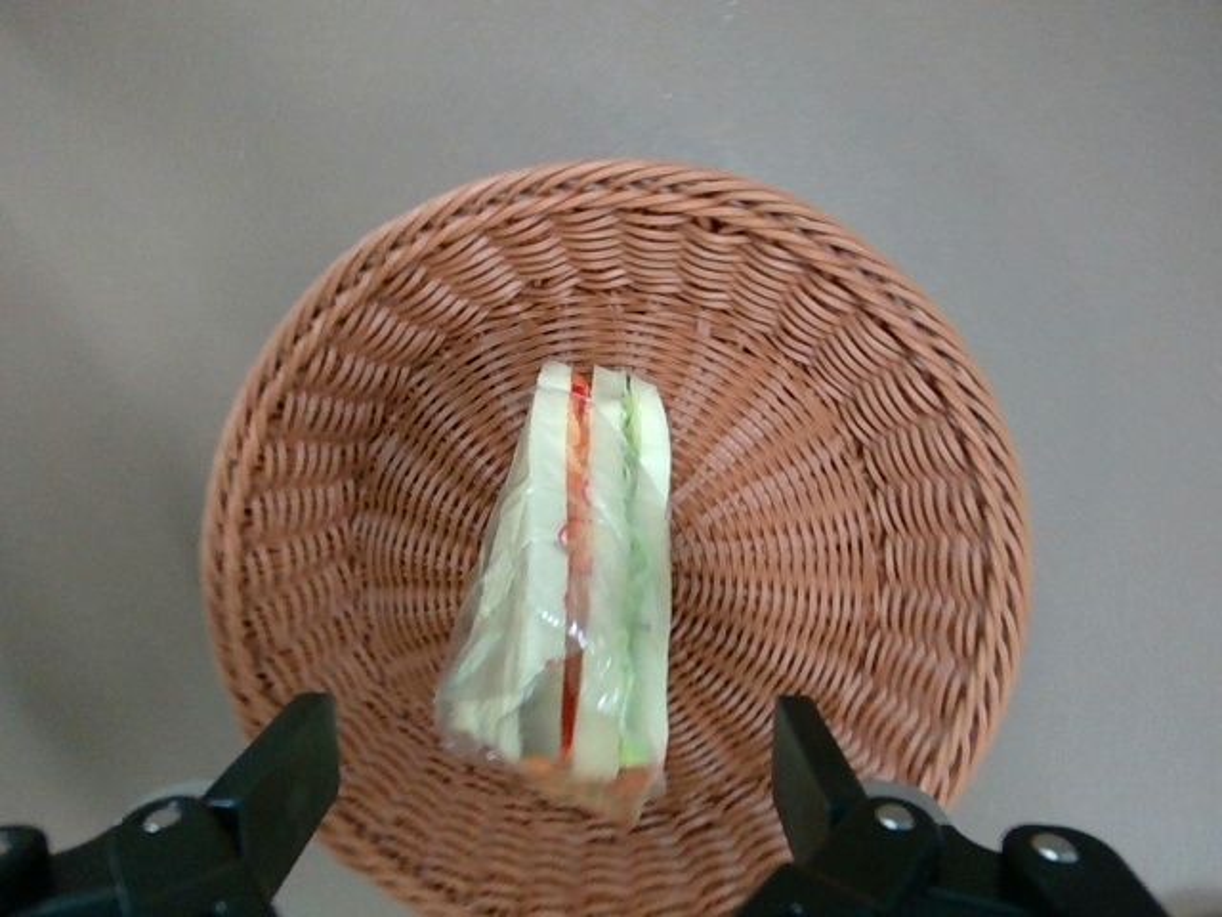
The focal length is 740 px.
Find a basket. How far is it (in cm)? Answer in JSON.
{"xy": [850, 526], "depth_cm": 29.2}
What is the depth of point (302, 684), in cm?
28.4
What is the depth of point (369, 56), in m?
0.30
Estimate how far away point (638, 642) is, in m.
0.21
